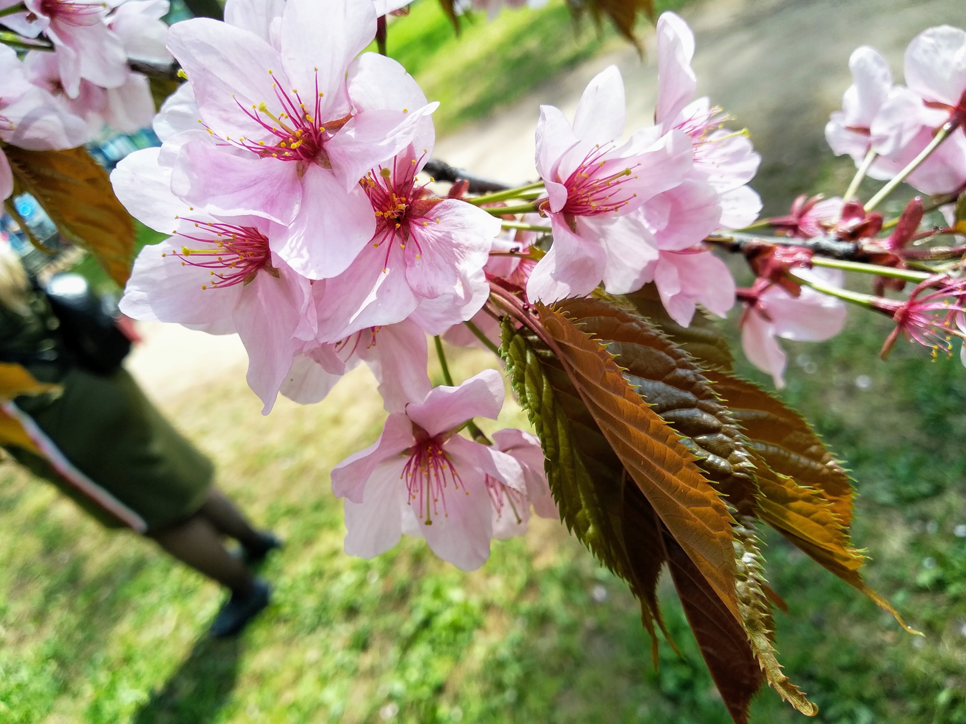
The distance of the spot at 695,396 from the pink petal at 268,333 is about 62 mm.
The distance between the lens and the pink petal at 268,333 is 102 mm.
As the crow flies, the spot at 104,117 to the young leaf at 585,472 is 132 mm.
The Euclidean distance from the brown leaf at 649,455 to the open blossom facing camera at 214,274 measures 69 mm.
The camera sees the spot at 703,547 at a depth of 88 mm.
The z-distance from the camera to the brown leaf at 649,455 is 92 mm.
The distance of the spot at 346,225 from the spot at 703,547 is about 63 mm.
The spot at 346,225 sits 94 mm from the camera.
